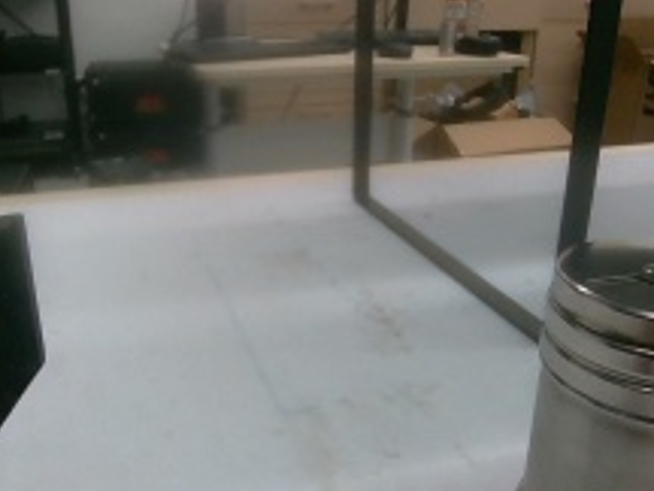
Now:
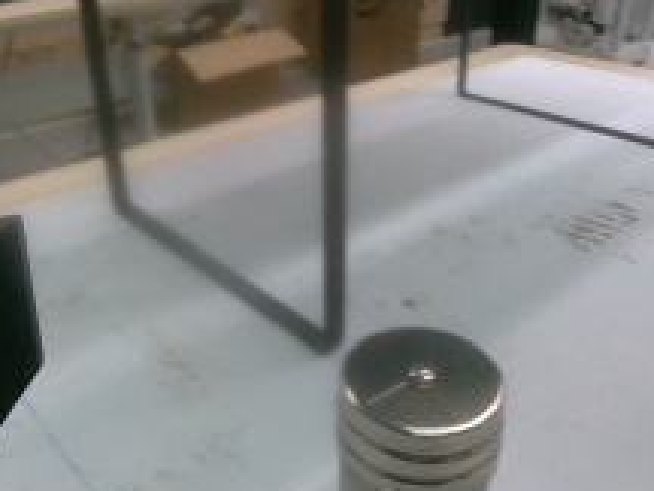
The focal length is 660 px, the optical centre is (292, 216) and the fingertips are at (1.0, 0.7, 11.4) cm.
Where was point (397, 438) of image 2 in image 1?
[619, 318]
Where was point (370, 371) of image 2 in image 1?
[593, 262]
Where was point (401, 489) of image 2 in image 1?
[615, 395]
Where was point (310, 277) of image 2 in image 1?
[539, 280]
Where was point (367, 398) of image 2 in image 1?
[586, 278]
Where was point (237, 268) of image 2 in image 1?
[463, 259]
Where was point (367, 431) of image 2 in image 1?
[581, 311]
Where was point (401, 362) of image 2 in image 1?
[635, 261]
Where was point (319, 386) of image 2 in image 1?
[526, 367]
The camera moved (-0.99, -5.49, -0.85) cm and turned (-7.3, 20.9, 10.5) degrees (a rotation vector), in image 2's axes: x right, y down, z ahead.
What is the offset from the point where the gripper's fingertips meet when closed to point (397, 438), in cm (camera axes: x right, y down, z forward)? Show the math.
Same point in image 1: (619, 318)
Lens distortion: small
With the camera's turn undone = (619, 318) rotated by (7.3, -20.9, -10.5) degrees = (359, 193)
Parallax in y = 193 − 438 = -245 px
Pixels from centre = 193 − 216 = -23 px
Depth = (focal length × move down − pixels from centre × move ahead) / parallax = (660 × (-5.49) − (-23) × (-0.85)) / (-245) = (-3623.4 − 19.55) / (-245) = -3642.95 / (-245) = 14.9 cm
Right of the camera = (x − centre x) × depth / focal length = (397 − 292) × 14.9 / 660 = 2.4 cm
Down from the camera = (y − centre y) × depth / focal length = (438 − 216) × 14.9 / 660 = 5.0 cm
Offset = (right, down, depth) − fingertips = (2.4, 5.0, 14.9) − (1.0, 0.7, 11.4) = (1.4, 4.3, 3.5) cm
Between the fingers? no
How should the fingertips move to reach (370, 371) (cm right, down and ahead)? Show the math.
Same point in image 1: (593, 262)
Lens distortion: small
With the camera's turn undone = (593, 262) rotated by (7.3, -20.9, -10.5) degrees = (331, 147)
Parallax in y = 147 − 371 = -224 px
Pixels from centre = 147 − 216 = -69 px
Depth = (focal length × move down − pixels from centre × move ahead) / parallax = (660 × (-5.49) − (-69) × (-0.85)) / (-224) = (-3623.4 − 58.65) / (-224) = -3682.05 / (-224) = 16.4 cm
Right of the camera = (x − centre x) × depth / focal length = (370 − 292) × 16.4 / 660 = 1.9 cm
Down from the camera = (y − centre y) × depth / focal length = (371 − 216) × 16.4 / 660 = 3.9 cm
Offset = (right, down, depth) − fingertips = (1.9, 3.9, 16.4) − (1.0, 0.7, 11.4) = (0.9, 3.2, 5.0) cm
Between the fingers? no
